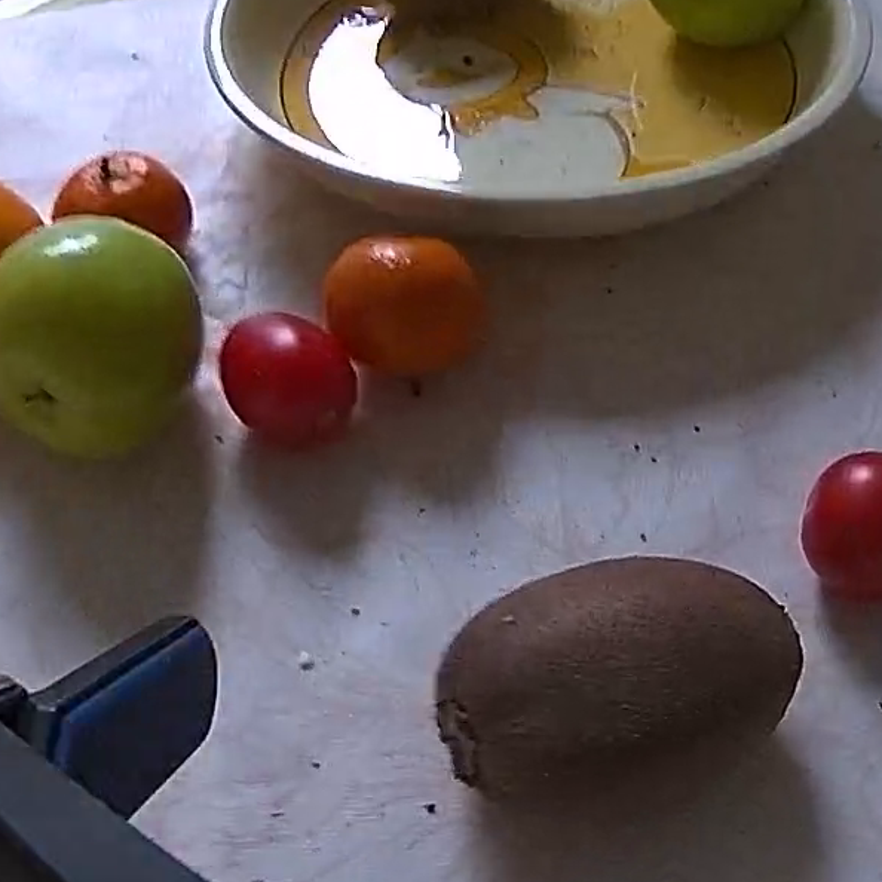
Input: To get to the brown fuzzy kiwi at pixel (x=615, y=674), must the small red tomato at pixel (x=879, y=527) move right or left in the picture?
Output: Left
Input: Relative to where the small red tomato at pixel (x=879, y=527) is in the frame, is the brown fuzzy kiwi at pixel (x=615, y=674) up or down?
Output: Down
